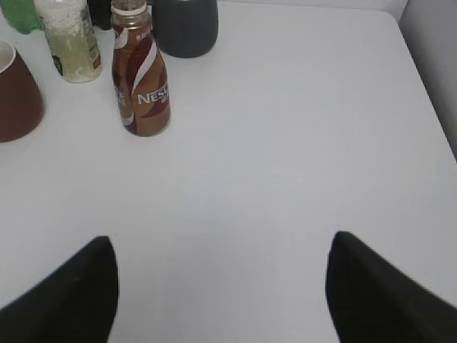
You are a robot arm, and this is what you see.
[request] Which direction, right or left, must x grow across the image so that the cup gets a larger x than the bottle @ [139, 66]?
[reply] left
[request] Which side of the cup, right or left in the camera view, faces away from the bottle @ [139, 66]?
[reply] left
